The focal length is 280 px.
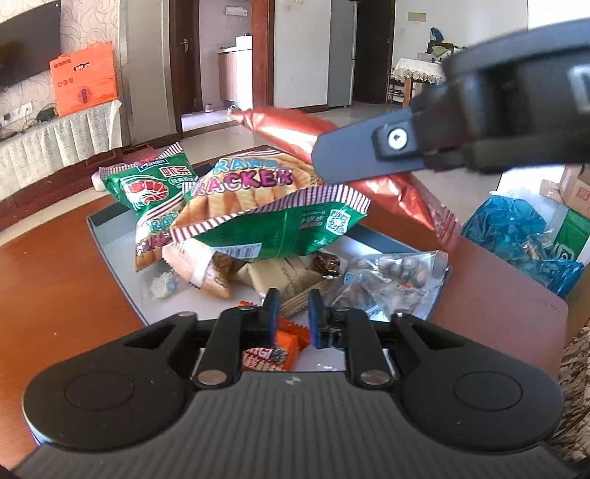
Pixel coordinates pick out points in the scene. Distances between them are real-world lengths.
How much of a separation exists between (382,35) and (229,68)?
2.579m

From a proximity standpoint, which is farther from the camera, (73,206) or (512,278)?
(73,206)

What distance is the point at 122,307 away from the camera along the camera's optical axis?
0.607 feet

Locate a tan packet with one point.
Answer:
(291,275)

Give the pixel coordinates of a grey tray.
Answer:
(111, 240)

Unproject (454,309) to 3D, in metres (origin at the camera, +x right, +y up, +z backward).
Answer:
(0.156, -0.079, -0.228)

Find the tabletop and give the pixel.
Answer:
(44,280)

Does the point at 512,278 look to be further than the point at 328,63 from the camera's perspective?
No

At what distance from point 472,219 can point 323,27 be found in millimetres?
2817

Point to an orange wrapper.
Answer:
(284, 341)

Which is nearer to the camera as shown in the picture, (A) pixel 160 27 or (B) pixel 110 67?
(B) pixel 110 67

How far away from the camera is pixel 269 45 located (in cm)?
219.1

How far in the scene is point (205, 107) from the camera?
3196 millimetres

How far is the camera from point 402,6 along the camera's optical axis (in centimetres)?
305.4

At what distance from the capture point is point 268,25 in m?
2.060

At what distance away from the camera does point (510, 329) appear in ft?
0.655

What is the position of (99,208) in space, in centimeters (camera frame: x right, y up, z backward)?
(-26.4, 2.7, -30.6)

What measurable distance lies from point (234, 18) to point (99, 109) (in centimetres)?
276.3

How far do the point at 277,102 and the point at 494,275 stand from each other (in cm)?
275.6

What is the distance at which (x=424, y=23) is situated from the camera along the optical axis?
297.9cm

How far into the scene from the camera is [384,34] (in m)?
3.479
